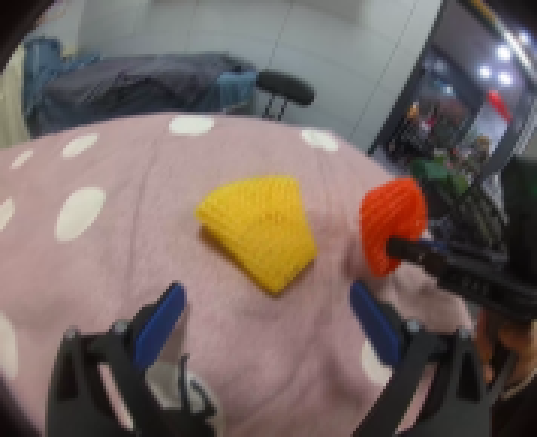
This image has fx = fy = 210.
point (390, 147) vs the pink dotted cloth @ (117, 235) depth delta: 328 cm.
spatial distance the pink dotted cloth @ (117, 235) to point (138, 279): 5 cm.
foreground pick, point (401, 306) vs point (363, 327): Point (363, 327).
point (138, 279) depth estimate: 12 cm.
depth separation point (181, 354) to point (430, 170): 141 cm.
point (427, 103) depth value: 260 cm.
